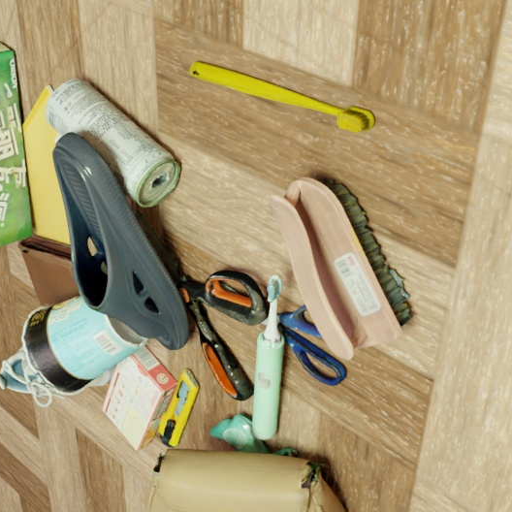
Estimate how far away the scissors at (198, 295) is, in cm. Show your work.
Edge pixels: (142, 215), (233, 397)
Real span across the line of sight ≈ 20.9 cm
Span in the image = sqrt((233 - 142)^2 + (397 - 215)^2) = 203 px
Focal length ≈ 890 px
Depth = focal length * real span / span in the image = 890 * 20.9 / 203 = 91.6 cm
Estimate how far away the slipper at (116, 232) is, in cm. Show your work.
Edge pixels: (62, 136), (179, 349)
Real span across the line of sight ≈ 24.5 cm
Span in the image = sqrt((179 - 62)^2 + (349 - 136)^2) = 243 px
Depth = focal length * real span / span in the image = 890 * 24.5 / 243 = 89.7 cm
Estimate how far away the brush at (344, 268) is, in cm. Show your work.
Edge pixels: (291, 183), (370, 347)
Real span across the line of sight ≈ 14.4 cm
Span in the image = sqrt((370 - 291)^2 + (347 - 183)^2) = 182 px
Depth = focal length * real span / span in the image = 890 * 14.4 / 182 = 70.4 cm
